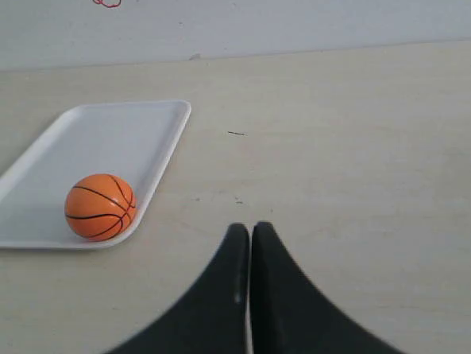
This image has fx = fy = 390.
Prompt: tcp to the orange ball along the approach axis, how far
Report lengths in centimeters.
Response: 19.9

Prompt: Tell me whether the orange ball sits left of the fingers.
Response: yes

